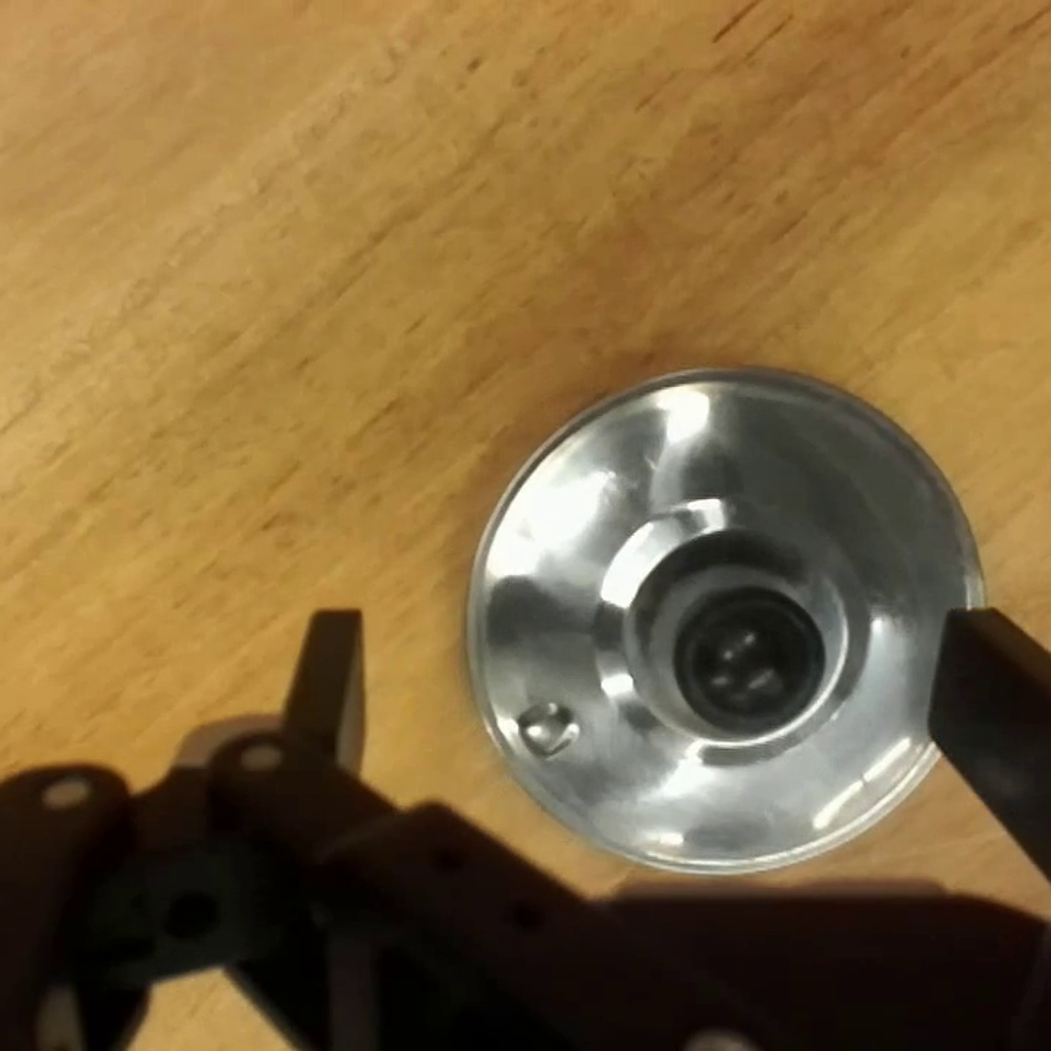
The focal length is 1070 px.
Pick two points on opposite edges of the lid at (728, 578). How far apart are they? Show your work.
True span ≈ 9.5 cm
Edge pixels: (644, 861), (790, 374)
Span in pixels = √((790 − 644)² + (861 − 374)²) = 508 px
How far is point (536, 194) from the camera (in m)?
0.196
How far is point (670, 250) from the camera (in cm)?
19.8
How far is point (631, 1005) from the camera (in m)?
0.072
